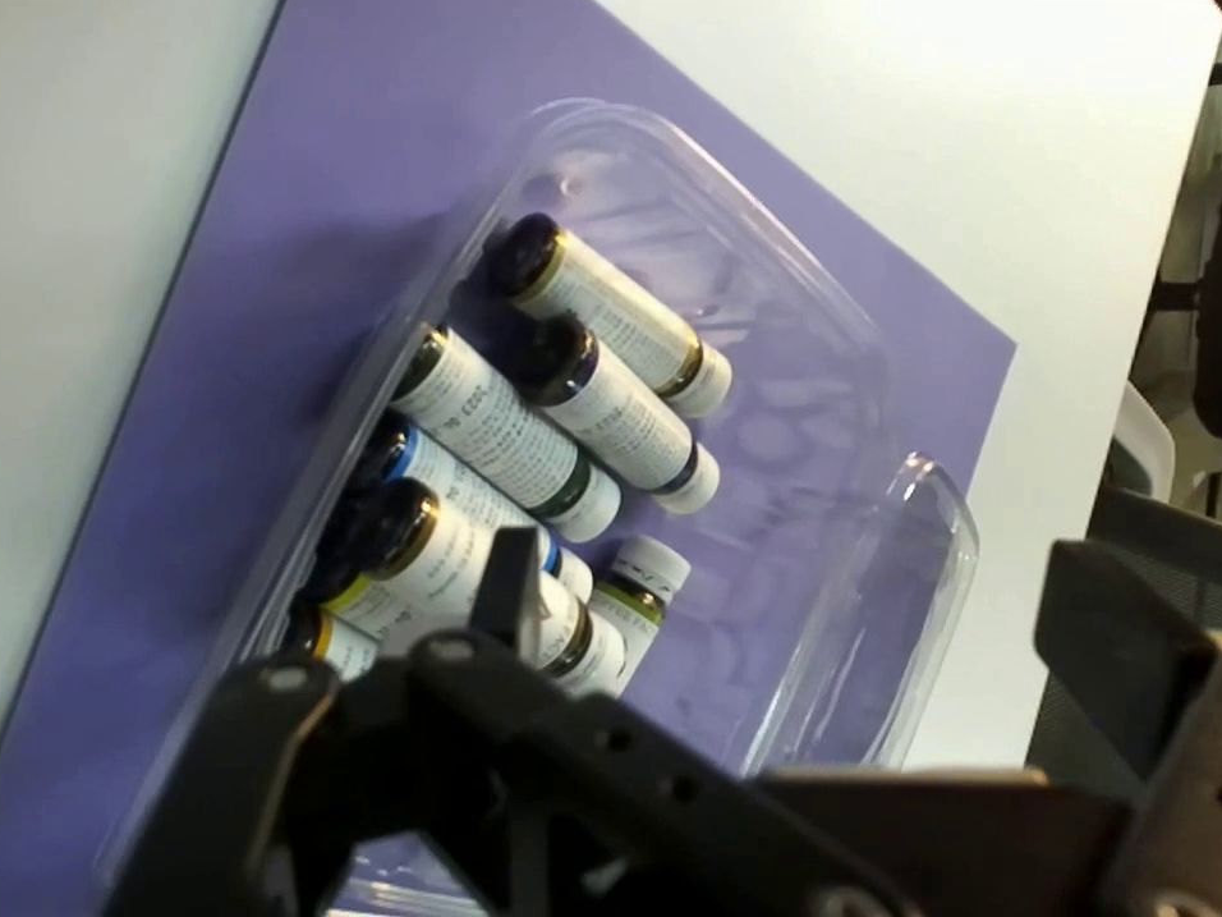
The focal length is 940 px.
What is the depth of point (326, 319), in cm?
22.7
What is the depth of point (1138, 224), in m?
0.454
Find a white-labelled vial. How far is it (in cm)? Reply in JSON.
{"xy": [402, 454], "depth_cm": 21.9}
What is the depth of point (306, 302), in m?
0.223
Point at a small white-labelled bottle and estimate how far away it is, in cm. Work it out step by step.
Position in the image: (578, 381)
Edge pixels: (591, 450), (646, 386)
Span in the image = √((646 - 591)² + (450 - 386)²) = 84 px
Actual span ≈ 2.2 cm
Depth = focal length · actual span / span in the image = 940 · 2.2 / 84 = 24.6 cm
